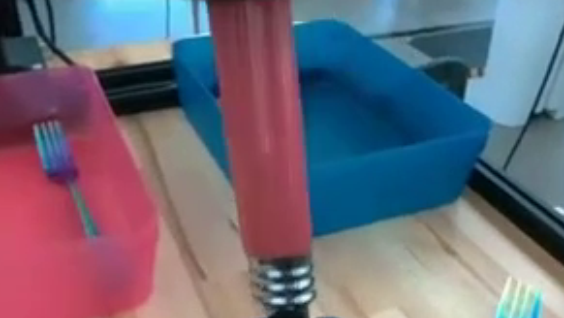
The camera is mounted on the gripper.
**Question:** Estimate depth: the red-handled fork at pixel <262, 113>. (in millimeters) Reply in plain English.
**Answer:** The range from the camera to the red-handled fork at pixel <262, 113> is 99 millimeters.

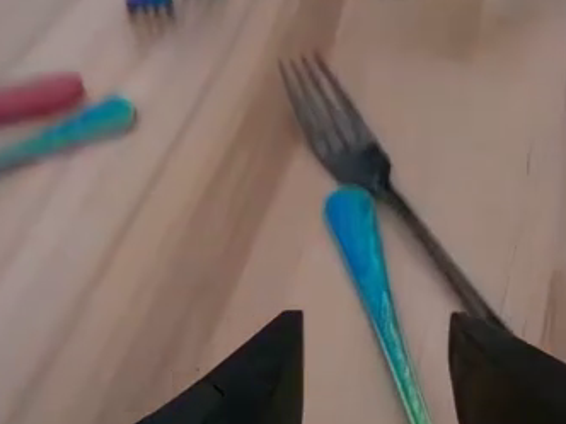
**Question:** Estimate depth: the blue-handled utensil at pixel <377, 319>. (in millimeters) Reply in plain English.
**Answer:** The range from the camera to the blue-handled utensil at pixel <377, 319> is 187 millimeters.

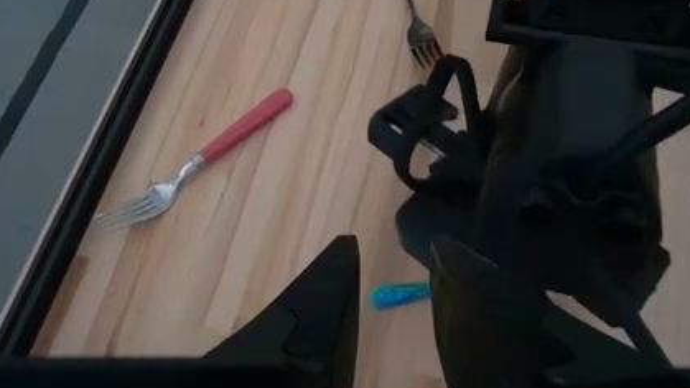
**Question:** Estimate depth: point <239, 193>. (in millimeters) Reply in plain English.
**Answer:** The range from the camera to point <239, 193> is 453 millimeters.

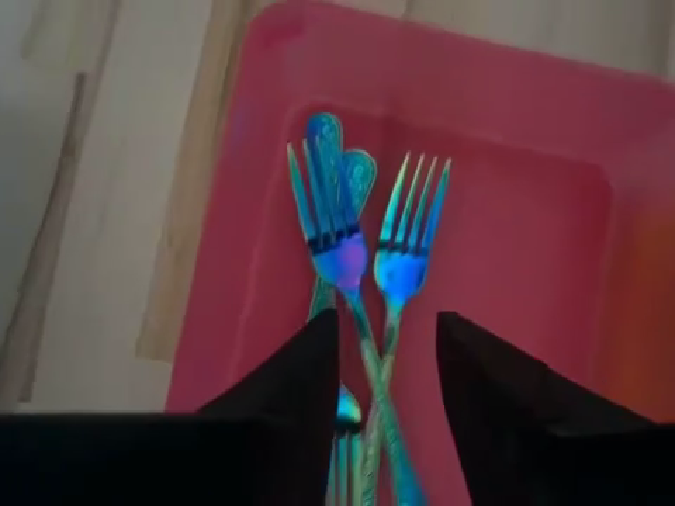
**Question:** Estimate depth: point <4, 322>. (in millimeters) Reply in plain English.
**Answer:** The range from the camera to point <4, 322> is 212 millimeters.

